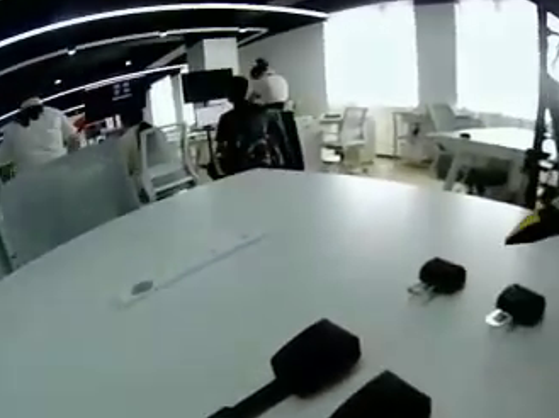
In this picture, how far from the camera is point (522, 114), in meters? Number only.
3.414

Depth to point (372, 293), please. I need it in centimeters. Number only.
40.8

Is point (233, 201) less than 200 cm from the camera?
yes

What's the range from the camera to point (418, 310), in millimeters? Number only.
361

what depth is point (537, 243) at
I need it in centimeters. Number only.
49.5

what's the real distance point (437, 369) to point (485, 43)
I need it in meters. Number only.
4.570

